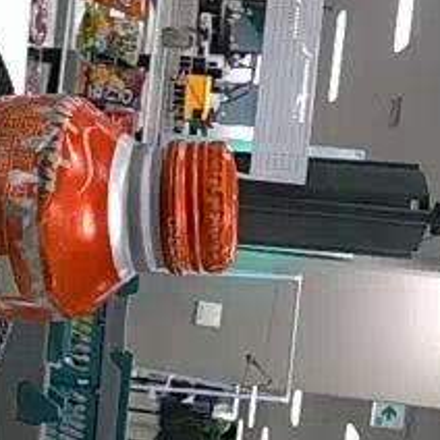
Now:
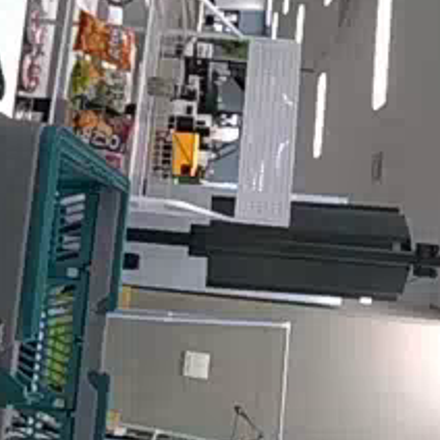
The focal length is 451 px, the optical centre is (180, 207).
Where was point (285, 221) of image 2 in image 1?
[301, 179]
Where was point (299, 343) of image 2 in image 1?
[308, 293]
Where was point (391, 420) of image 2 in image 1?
[396, 367]
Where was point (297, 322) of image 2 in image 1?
[307, 273]
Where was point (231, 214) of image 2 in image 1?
[246, 171]
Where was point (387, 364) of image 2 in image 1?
[396, 315]
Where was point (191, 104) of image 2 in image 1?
[203, 44]
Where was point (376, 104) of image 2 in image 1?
[398, 46]
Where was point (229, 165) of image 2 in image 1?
[241, 107]
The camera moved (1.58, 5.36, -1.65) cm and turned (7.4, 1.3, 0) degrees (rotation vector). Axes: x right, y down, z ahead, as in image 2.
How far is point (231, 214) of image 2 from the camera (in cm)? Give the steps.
Match in image 1: (246, 171)
Lens distortion: small
Without the rotation = (246, 171) rotated by (-7.4, -1.3, 0) degrees = (235, 229)
Parallax in y = 229 - 214 = 15 px
Pixels from centre = 229 - 207 = 22 px
Depth = (focal length * move down - pixels from centre * move ahead) / parallax = (451 * 5.36 - 22 * (-1.65)) / 15 = (2417.36 - (-36.3)) / 15 = 2453.66 / 15 = 163.6 cm
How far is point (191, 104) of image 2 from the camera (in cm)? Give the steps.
Match in image 1: (203, 44)
Lens distortion: small
Without the rotation = (203, 44) rotated by (-7.4, -1.3, 0) degrees = (192, 107)
Parallax in y = 107 - 104 = 3 px, too small to triangulate
Depth by eye ~ 877.1 cm
